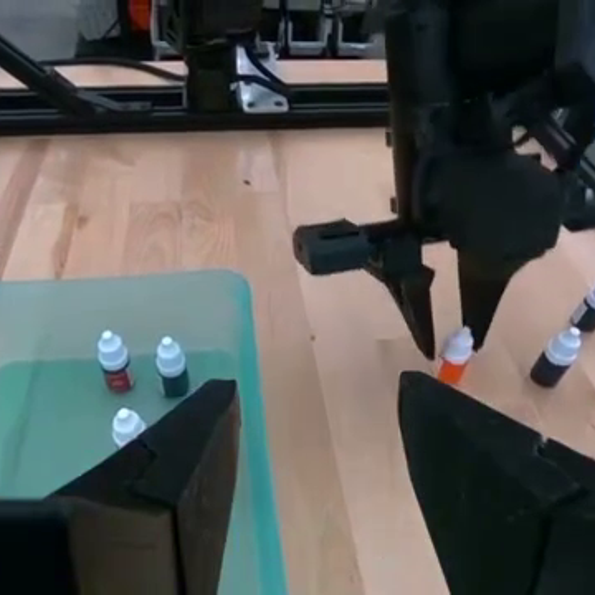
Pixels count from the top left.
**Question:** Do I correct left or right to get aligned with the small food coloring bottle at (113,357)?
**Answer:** Left

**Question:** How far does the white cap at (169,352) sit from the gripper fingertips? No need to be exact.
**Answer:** Around 9 inches

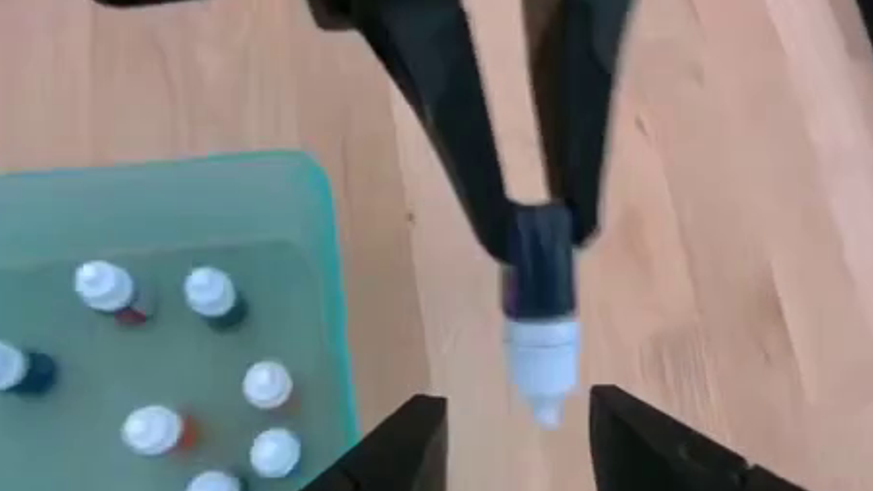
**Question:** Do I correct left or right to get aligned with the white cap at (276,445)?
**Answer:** Left

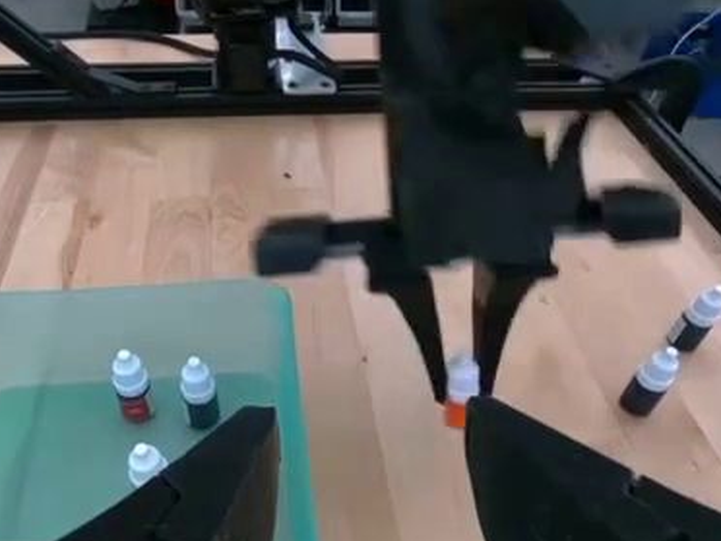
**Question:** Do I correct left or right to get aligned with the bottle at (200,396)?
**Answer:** Left

